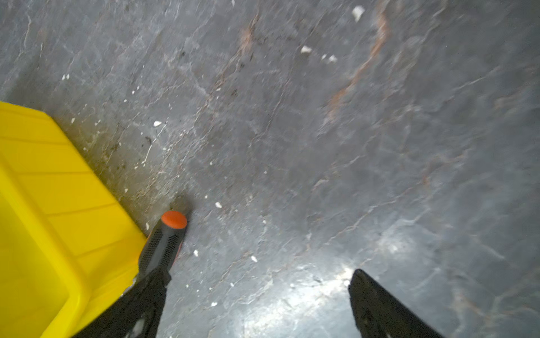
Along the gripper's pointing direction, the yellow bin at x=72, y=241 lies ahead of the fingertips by 4.1 centimeters.
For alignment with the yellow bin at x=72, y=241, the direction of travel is left.
